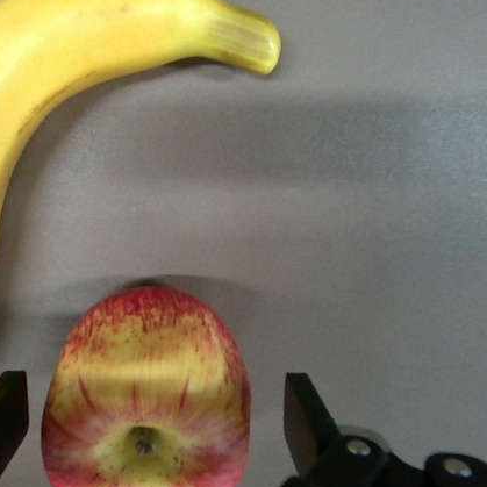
What move do the gripper fingers need, in their own frame, to reach the banana seen at 6,142 in cm? 5 centimeters to the left, then 9 centimeters up, then 1 centimeter back.
Could you estimate how far the apple seen at 145,399 is from the fingertips of the gripper in cm? Around 4 centimeters.
